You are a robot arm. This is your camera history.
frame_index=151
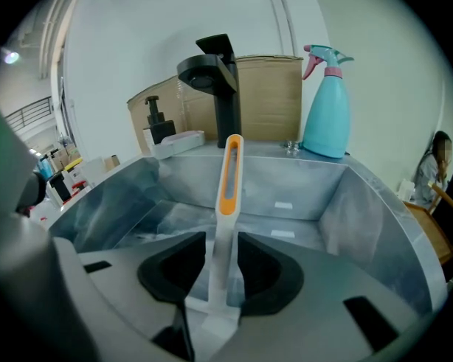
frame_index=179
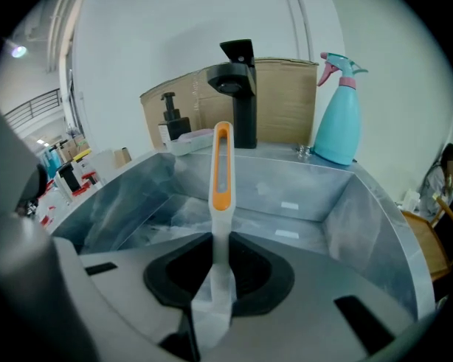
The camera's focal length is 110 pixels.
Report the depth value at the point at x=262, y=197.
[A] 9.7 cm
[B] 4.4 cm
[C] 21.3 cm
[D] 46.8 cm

C

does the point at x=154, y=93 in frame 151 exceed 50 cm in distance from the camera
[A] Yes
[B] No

B

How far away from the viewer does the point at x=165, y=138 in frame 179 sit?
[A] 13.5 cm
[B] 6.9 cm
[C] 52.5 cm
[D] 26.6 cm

D

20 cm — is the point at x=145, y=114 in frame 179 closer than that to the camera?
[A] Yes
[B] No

B

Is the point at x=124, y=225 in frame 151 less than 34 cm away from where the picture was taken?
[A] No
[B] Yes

B

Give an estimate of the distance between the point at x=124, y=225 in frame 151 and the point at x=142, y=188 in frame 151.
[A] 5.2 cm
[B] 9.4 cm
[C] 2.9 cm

B

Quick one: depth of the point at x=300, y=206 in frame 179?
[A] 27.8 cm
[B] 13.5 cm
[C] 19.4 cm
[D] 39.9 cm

C

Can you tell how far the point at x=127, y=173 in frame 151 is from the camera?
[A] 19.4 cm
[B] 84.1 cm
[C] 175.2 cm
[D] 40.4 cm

A

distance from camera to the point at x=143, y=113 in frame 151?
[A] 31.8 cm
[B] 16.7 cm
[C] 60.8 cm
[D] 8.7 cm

A

